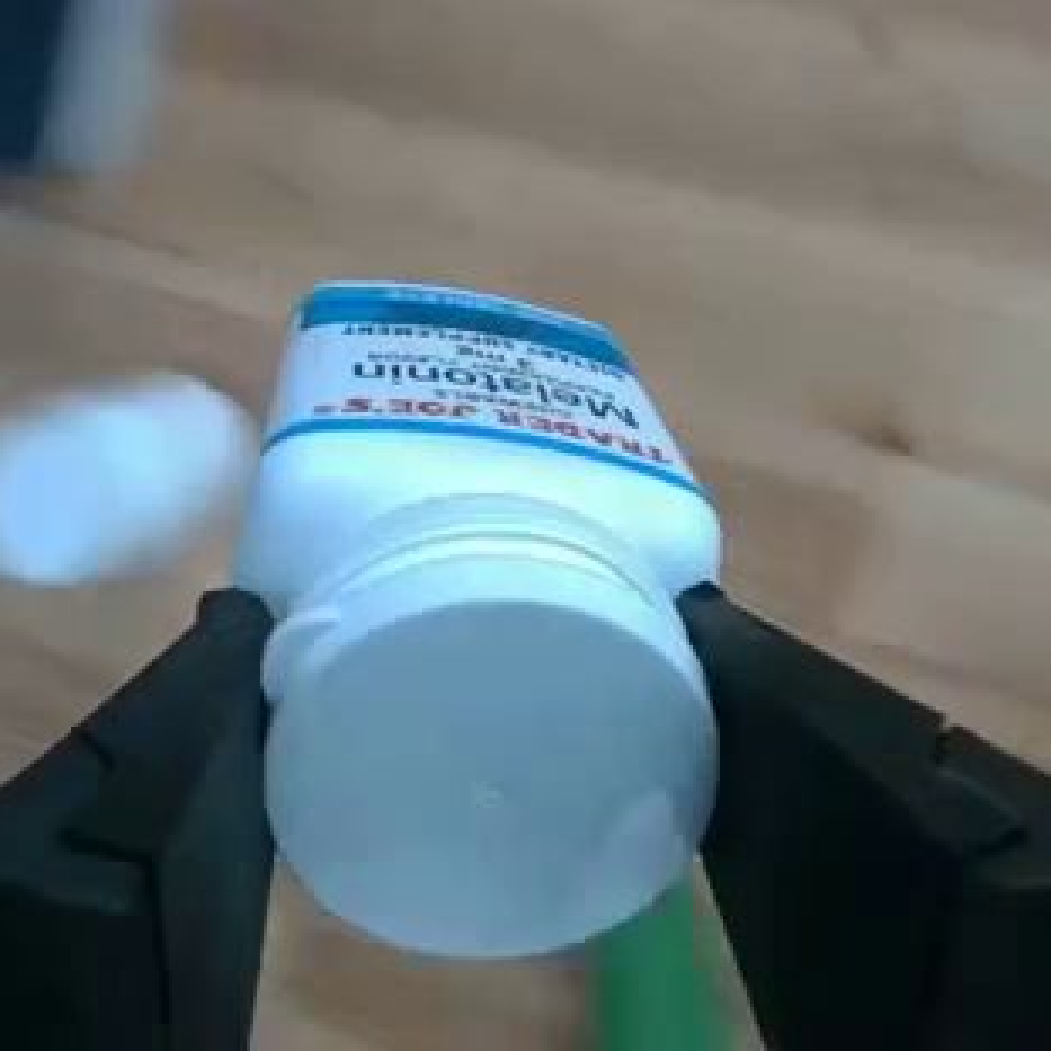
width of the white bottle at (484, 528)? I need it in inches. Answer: It measures about 1.2 in.
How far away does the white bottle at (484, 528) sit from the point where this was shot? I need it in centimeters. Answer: 9.1 cm from the camera.
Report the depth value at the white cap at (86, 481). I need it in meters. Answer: Close to 0.233 m.
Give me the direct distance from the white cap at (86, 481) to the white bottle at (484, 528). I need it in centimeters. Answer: Somewhere around 15.9 cm.
